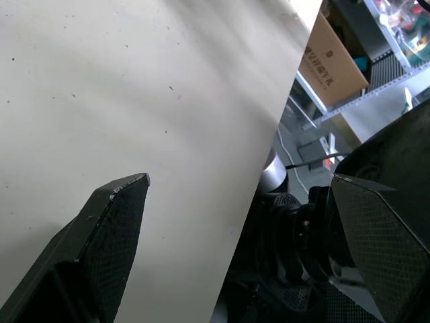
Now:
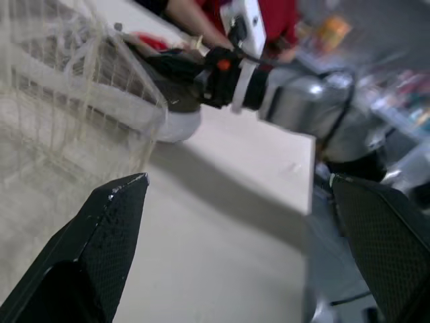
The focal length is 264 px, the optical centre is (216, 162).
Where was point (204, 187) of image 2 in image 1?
out of view
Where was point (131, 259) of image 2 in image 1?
on the gripper
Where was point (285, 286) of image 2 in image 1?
[264, 100]
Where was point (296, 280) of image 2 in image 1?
[276, 101]
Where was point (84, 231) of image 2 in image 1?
on the gripper
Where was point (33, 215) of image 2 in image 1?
out of view
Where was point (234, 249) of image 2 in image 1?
[219, 43]
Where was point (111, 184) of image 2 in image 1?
on the gripper
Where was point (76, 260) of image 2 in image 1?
on the gripper
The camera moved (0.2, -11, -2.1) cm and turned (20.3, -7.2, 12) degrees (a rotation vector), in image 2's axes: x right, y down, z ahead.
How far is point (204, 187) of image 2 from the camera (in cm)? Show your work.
Match in image 1: out of view, so can't triangulate
Depth ~ 31.5 cm
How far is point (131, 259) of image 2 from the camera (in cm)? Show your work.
Match in image 1: it moves with the camera, so can't triangulate
Depth ~ 8.2 cm
